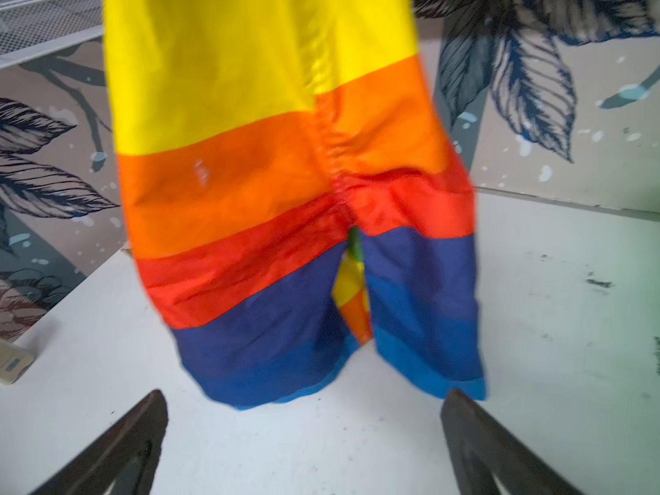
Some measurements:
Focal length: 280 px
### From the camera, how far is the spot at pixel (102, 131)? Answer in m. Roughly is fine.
Approx. 0.52 m

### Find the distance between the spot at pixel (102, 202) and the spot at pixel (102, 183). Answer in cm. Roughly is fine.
Approx. 4 cm

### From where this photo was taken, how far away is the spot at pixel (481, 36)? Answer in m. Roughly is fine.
Approx. 0.43 m

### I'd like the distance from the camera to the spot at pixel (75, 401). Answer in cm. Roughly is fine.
Approx. 35 cm

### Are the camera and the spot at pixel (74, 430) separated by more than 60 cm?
No

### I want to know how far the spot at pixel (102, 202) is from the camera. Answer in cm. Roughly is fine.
Approx. 55 cm

